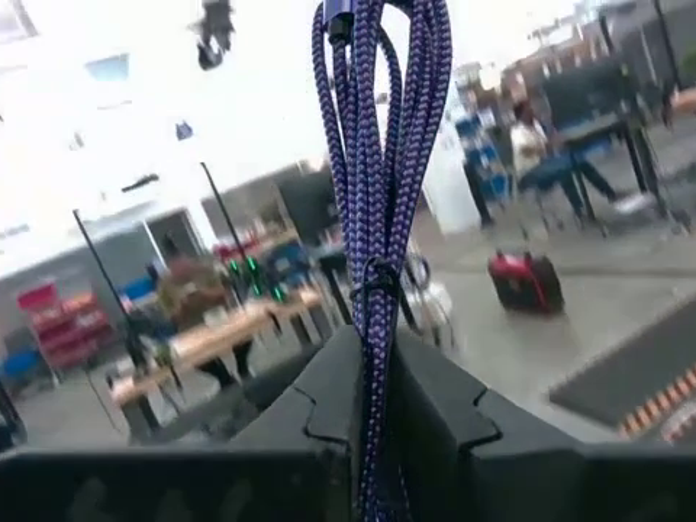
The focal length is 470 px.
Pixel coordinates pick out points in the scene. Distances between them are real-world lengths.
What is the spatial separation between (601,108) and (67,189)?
4.68m

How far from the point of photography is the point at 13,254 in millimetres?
4012

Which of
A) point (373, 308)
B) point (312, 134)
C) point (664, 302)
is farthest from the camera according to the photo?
point (312, 134)

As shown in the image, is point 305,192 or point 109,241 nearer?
point 305,192

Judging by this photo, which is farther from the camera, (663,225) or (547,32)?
(547,32)

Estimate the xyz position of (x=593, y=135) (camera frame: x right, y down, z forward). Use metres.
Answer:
(2.146, -1.097, 4.160)

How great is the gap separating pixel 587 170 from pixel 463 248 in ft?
5.09

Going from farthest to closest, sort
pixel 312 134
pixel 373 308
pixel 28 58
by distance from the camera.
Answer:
1. pixel 312 134
2. pixel 28 58
3. pixel 373 308

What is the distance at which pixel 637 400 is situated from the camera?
209.1 centimetres

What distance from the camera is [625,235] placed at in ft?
12.97

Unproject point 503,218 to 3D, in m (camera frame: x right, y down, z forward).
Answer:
(1.923, -0.528, 5.876)

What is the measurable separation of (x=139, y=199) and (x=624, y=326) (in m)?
3.93

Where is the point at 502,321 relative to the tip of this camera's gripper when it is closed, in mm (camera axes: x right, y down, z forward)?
(1101, 414, 3299)

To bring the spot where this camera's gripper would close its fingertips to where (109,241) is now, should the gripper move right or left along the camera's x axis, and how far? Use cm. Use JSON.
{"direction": "left", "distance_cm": 218.5}

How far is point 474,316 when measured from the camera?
144.84 inches

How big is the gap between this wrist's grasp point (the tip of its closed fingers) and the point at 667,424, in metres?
2.29

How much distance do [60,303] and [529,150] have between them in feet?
15.84

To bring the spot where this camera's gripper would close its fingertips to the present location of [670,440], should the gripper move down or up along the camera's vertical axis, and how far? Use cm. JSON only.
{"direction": "down", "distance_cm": 67.2}

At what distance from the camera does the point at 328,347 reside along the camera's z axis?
0.305 ft

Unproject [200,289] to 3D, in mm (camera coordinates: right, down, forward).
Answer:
(-959, 184, 3020)

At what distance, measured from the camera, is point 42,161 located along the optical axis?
398.4cm

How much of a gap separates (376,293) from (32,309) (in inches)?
194.20

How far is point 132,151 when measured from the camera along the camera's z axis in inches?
164.57

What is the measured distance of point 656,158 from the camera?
168.02 inches

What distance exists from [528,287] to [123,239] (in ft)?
11.33

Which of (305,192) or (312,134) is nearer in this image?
(305,192)

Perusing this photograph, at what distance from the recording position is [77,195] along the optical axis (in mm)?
4102
